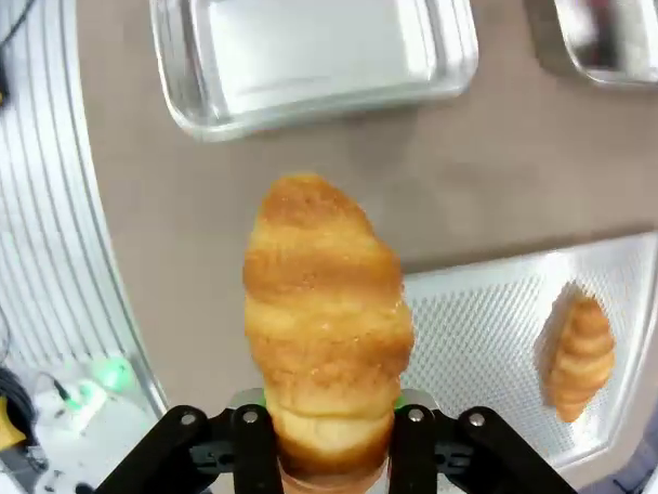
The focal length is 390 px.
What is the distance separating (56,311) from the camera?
0.446 meters

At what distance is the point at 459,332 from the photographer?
31.9 cm

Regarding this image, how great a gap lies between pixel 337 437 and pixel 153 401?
49.5 centimetres

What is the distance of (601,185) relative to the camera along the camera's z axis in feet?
0.942

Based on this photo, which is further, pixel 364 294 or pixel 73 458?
pixel 73 458

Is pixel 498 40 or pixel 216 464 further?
pixel 498 40

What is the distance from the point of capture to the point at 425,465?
7.9cm

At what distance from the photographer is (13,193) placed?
39.6 cm

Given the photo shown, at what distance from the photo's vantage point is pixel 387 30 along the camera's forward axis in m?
0.244

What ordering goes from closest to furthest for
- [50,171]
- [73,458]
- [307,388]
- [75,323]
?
[307,388], [73,458], [50,171], [75,323]

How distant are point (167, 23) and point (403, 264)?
238mm

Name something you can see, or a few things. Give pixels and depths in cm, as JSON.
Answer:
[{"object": "croissant", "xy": [326, 315], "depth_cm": 9.3}]

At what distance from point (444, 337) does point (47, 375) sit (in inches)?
21.13

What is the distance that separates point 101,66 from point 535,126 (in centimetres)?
33.9

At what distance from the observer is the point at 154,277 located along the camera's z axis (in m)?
0.293

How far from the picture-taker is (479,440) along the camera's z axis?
0.087 meters

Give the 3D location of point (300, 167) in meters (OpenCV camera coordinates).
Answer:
(-0.020, -0.056, 0.274)

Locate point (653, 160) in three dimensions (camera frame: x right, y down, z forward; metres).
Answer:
(0.315, -0.086, 0.282)
